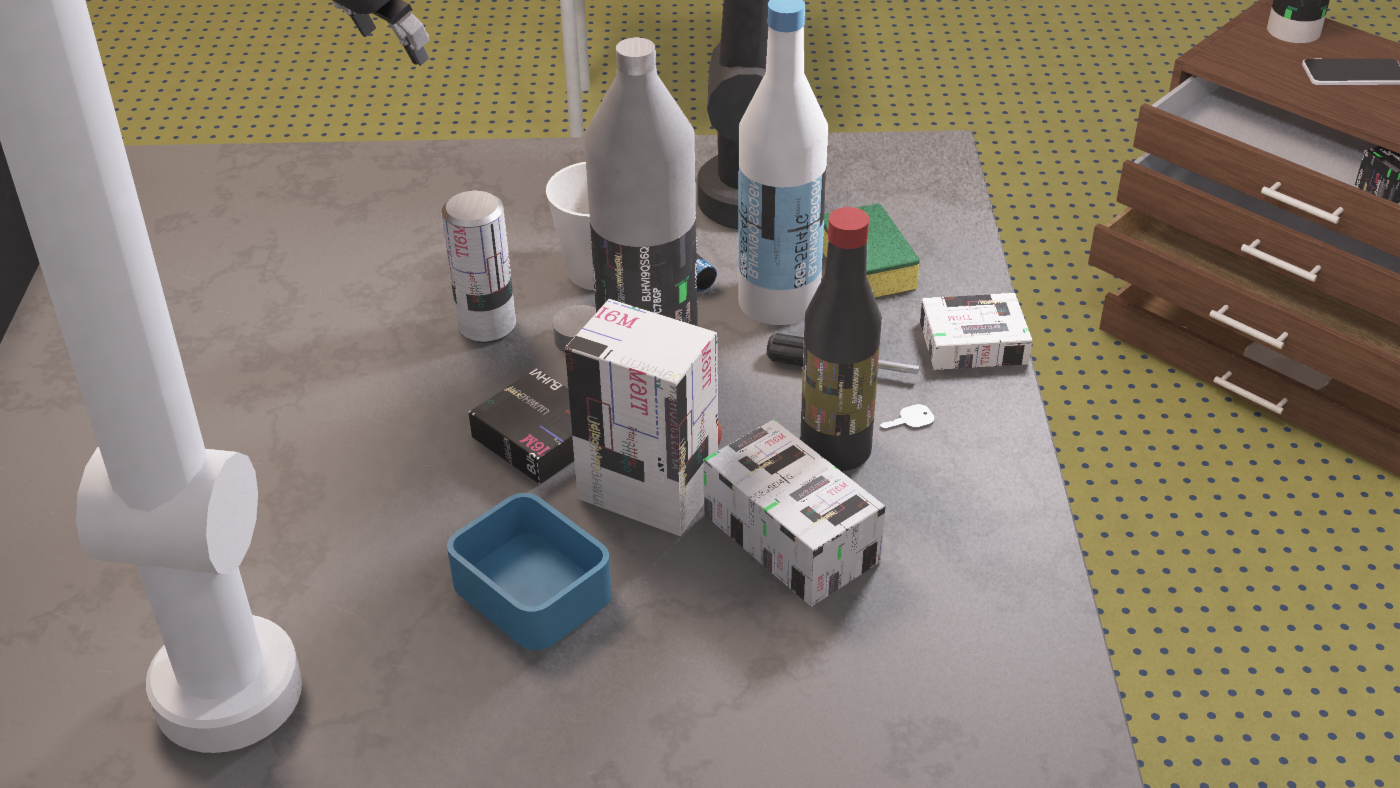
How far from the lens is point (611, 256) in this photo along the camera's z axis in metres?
1.336

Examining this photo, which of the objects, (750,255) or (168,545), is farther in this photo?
(750,255)

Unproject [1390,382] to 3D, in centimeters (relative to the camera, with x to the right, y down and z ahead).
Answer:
(104.1, -1.7, 246.5)

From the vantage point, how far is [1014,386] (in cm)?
142.2

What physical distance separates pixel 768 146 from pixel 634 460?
30.1 cm

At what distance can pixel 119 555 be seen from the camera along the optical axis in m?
1.029

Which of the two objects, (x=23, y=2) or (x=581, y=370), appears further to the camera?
(x=581, y=370)

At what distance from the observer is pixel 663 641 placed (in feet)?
3.966

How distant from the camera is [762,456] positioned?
126.8 cm

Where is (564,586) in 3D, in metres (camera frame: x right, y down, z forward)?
(-0.103, 0.147, 1.247)

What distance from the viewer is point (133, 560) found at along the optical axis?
103.2 centimetres

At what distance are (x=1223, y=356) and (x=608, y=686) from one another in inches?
73.95

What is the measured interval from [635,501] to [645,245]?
0.679ft

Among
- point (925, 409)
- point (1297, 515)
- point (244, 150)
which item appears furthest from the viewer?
point (1297, 515)

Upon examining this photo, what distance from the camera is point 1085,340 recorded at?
294.0 cm

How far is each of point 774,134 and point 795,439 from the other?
0.266m

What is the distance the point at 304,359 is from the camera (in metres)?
1.461
